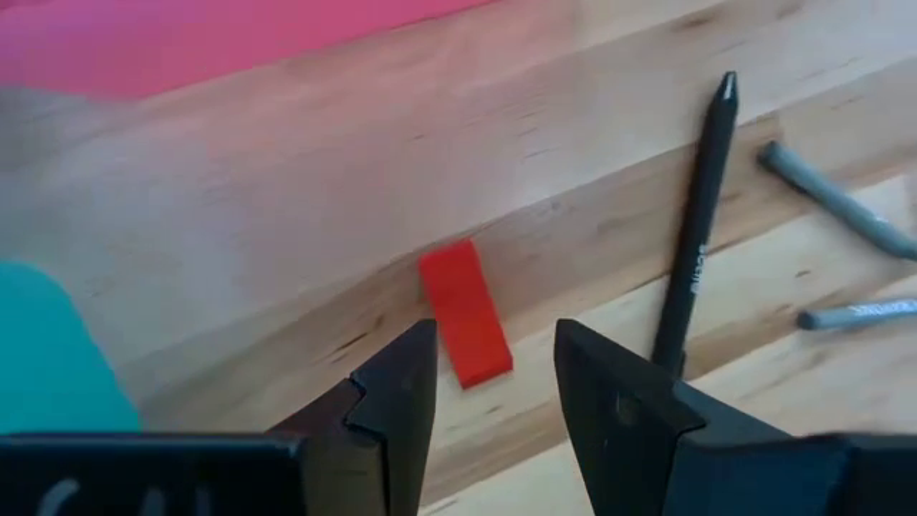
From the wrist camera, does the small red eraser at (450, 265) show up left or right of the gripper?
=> With the gripper as reference, the small red eraser at (450, 265) sits to the left.
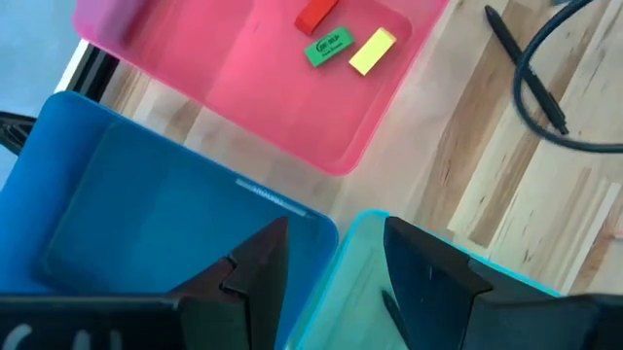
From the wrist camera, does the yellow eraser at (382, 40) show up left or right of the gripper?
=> With the gripper as reference, the yellow eraser at (382, 40) sits to the right.
